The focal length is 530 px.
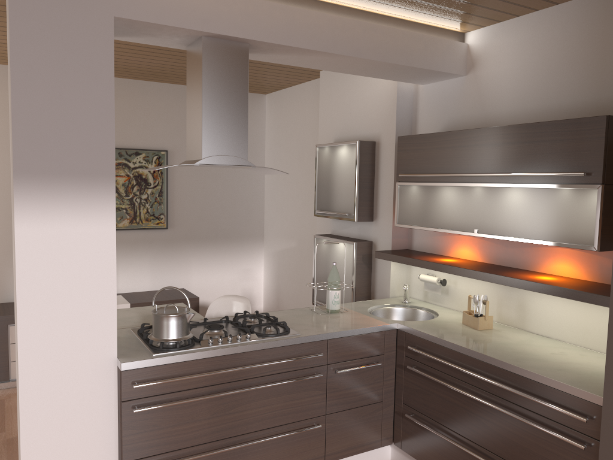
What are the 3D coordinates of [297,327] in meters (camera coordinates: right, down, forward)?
(-0.05, 0.56, 3.03)

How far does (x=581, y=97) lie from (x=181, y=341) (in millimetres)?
2386

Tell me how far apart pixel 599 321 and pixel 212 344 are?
6.40ft

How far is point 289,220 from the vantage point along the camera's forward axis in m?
5.50

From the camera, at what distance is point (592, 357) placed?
259 cm

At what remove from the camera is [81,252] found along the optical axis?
232 centimetres

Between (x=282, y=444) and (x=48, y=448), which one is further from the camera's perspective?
(x=282, y=444)

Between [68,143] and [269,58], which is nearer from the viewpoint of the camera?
[68,143]

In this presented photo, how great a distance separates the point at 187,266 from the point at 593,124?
13.8ft

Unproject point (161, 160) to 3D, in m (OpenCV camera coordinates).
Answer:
(-1.46, -0.70, 5.37)

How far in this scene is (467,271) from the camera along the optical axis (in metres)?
3.03

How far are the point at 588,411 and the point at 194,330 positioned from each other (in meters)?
1.92

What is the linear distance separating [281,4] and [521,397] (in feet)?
7.31

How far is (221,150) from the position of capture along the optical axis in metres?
2.69

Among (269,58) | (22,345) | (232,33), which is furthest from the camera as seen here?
(269,58)

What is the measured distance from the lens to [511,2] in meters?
2.80

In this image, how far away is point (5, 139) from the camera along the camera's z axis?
4678mm

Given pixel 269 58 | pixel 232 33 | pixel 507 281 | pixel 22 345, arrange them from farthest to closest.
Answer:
pixel 269 58 > pixel 507 281 > pixel 232 33 > pixel 22 345

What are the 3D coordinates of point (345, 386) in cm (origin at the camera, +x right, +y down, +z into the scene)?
(22, 89, 302)

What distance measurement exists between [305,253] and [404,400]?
2.31 m

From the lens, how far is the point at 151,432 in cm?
247

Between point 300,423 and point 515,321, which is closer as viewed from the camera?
point 300,423

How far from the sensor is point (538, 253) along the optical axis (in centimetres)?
297
